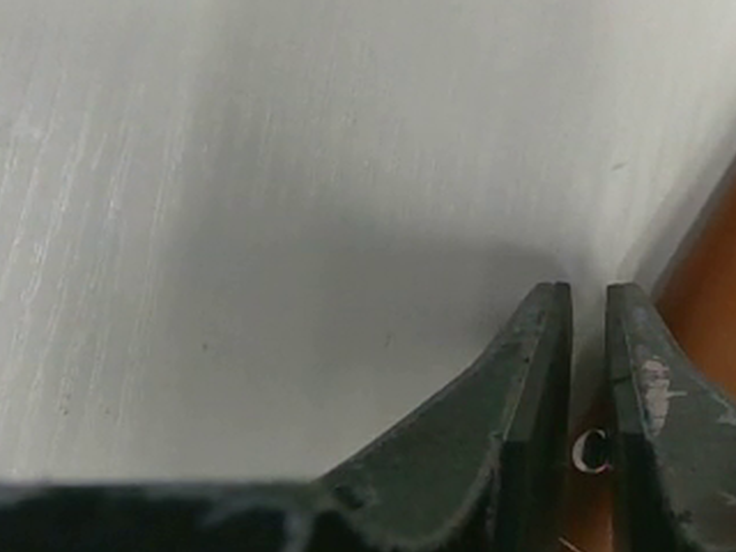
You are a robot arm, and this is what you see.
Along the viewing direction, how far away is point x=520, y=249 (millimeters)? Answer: The camera is 148 mm from point x=520, y=249.
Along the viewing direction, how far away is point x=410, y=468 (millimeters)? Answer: The camera is 84 mm from point x=410, y=468.
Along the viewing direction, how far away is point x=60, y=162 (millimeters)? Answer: The camera is 130 mm from point x=60, y=162.
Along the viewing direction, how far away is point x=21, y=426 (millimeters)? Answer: The camera is 135 mm from point x=21, y=426.
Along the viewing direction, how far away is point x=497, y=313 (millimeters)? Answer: The camera is 149 mm from point x=497, y=313.
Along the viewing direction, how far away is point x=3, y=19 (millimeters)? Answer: The camera is 126 mm from point x=3, y=19.
